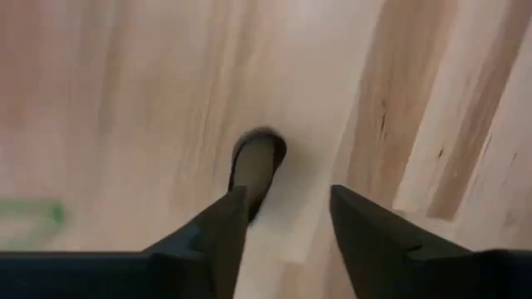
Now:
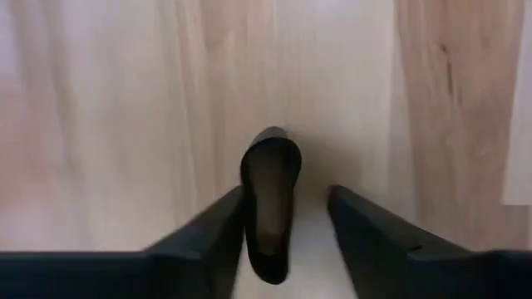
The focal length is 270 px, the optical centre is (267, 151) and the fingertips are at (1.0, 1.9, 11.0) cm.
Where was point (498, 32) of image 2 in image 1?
[413, 105]
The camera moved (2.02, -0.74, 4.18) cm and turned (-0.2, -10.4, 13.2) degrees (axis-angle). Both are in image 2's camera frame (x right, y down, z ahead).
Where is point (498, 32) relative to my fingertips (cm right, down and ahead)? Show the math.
Match in image 1: (413, 105)
Lens distortion: small
With the camera's turn undone = (413, 105) rotated by (0.2, 10.4, -13.2) degrees = (467, 56)
Parallax in x = 467 - 498 = -31 px
Pixels from centre = 467 - 267 = 200 px
Depth = (focal length × move right - pixels from centre × move ahead) / parallax = (270 × 2.02 - 200 × 4.18) / (-31) = (545.4 - 836) / (-31) = -290.6 / (-31) = 9.4 cm
Right of the camera = (x - centre x) × depth / focal length = (498 - 267) × 9.4 / 270 = 8.0 cm
Down from the camera = (y - centre y) × depth / focal length = (32 - 151) × 9.4 / 270 = -4.1 cm
Offset = (right, down, depth) - fingertips = (8.0, -4.1, 9.4) - (1.0, 1.9, 11.0) = (7.0, -6.0, -1.6) cm
Would closing now pinch that exact spot? no
